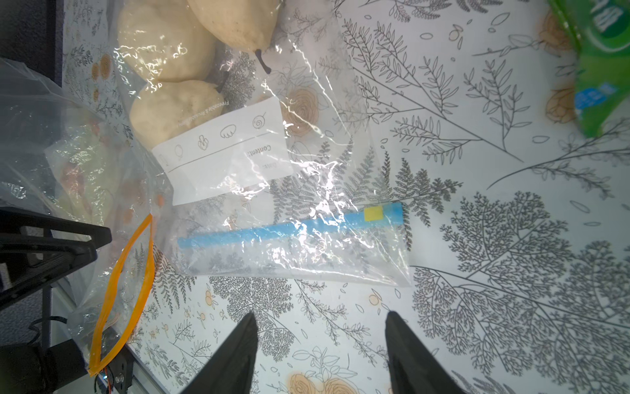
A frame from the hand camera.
Query: What lateral and vertical jog brings the TCP onto the line toward the white paper slip, in metres? Answer in a sentence.
Result: Along its own axes, the gripper should go toward the white paper slip by 0.089 m to the left and 0.027 m up.
Query: Given the gripper's current pointing direction, how far ahead of the fingertips is the white paper slip, in metres? Answer in a sentence.
Result: The axial distance from the jaws to the white paper slip is 0.146 m.
